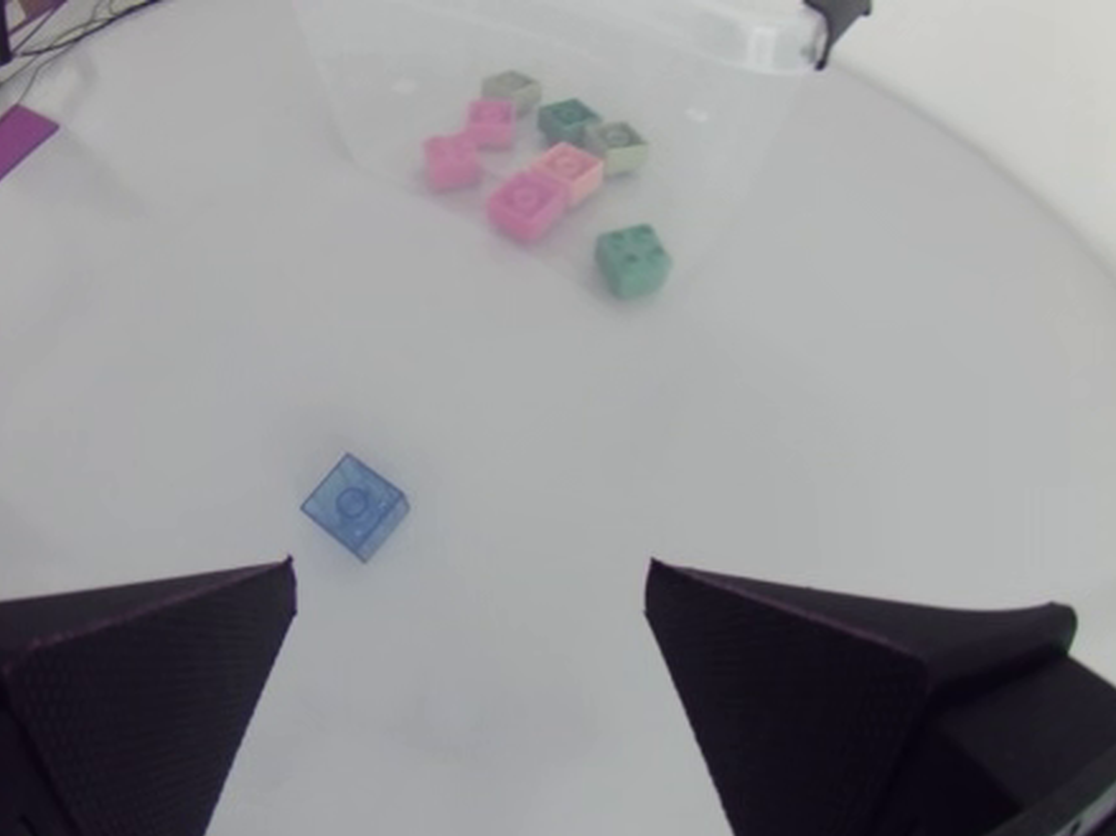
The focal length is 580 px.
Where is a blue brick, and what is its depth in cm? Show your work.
Location: (354, 506)
Endpoints: (324, 480), (389, 533)
Apparent span = sqrt((389 - 324)^2 + (533 - 480)^2) = 84 px
True span ≈ 3.5 cm
Depth = focal length * true span / apparent span = 580 * 3.5 / 84 = 24.2 cm
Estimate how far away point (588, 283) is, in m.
0.302
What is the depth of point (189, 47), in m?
0.508
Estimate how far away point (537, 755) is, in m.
0.200
